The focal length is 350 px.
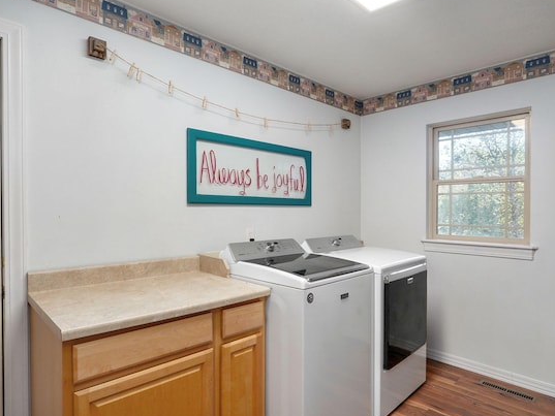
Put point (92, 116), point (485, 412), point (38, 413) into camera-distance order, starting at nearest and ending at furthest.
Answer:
1. point (38, 413)
2. point (92, 116)
3. point (485, 412)

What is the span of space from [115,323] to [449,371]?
269 cm

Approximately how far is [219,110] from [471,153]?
210cm

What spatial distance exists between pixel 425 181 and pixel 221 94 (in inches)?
75.0

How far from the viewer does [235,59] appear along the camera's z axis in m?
2.39

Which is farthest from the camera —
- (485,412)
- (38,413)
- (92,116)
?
(485,412)

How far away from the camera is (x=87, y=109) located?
171 cm

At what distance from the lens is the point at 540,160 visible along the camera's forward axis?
2.55 meters

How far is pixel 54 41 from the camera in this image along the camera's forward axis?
1.60 metres

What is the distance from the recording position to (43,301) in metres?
1.40

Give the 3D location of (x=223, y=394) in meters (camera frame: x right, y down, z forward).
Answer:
(-0.24, 0.84, 1.55)

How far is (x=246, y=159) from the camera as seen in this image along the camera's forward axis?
96.7 inches

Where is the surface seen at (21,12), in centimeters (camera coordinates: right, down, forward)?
(-115, -88, 151)

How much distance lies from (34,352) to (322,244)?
72.8 inches

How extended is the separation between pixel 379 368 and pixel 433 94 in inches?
88.9

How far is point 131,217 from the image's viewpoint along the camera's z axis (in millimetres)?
1872

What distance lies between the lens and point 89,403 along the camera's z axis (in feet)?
3.75

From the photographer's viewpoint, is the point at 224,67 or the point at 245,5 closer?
the point at 245,5

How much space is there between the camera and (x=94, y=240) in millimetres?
1732

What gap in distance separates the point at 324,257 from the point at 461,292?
1397 mm

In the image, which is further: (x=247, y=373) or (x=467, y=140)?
(x=467, y=140)

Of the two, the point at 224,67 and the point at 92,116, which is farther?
the point at 224,67

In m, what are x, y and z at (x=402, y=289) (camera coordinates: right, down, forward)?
(0.80, 0.53, 2.28)
